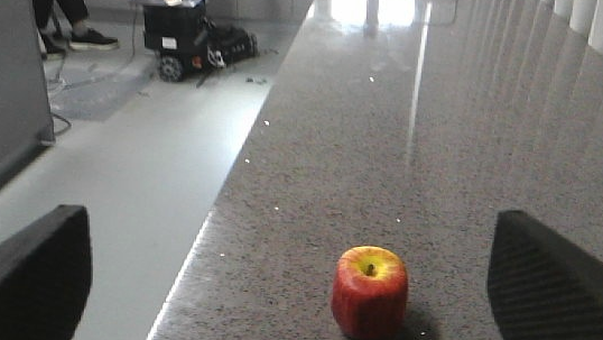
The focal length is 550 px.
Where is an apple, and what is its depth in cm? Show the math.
Pixel: (370, 288)
Endpoints: (333, 288), (406, 298)
Size in the image = sqrt((406 - 333)^2 + (298 - 288)^2) = 74 px
True size: about 5.8 cm
Depth = focal length * true size / size in the image = 550 * 5.8 / 74 = 43.1 cm
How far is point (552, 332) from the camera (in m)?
0.096
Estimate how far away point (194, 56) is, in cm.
323.7
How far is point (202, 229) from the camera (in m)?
0.608
